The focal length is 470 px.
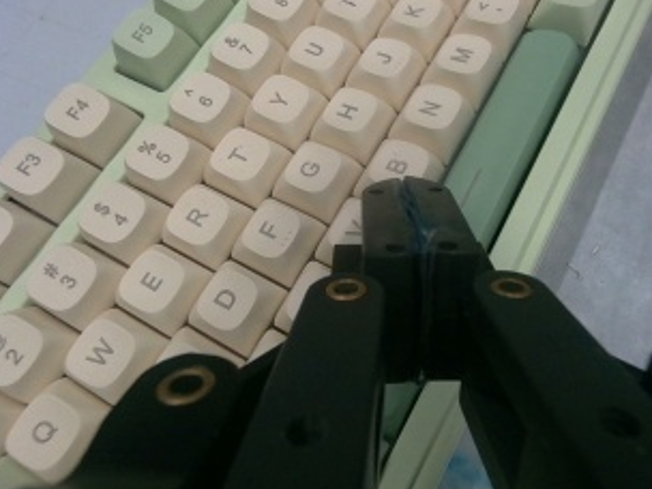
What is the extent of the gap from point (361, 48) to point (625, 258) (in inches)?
3.72

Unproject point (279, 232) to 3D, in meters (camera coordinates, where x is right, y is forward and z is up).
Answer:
(-0.011, 0.112, 0.003)

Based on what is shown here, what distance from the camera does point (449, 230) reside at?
85 millimetres

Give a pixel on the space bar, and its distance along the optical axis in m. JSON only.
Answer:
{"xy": [509, 125], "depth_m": 0.112}

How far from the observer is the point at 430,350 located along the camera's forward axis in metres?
0.085

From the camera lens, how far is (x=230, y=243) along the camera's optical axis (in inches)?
4.64

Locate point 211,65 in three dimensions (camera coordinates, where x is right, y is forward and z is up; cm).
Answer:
(-3.1, 13.4, 5.0)

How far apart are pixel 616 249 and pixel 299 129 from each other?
0.093m

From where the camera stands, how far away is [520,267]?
10.6 cm

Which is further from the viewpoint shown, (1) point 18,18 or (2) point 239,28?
(1) point 18,18

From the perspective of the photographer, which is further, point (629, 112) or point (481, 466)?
point (629, 112)

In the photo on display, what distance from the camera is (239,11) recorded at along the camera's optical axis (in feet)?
0.467

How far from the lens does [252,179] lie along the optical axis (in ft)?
0.393

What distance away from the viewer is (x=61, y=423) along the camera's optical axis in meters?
0.106

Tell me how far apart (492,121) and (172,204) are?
0.084 m

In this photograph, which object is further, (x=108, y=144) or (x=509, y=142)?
(x=108, y=144)

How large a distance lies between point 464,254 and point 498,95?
5.8 centimetres

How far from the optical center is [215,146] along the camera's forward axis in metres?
0.128
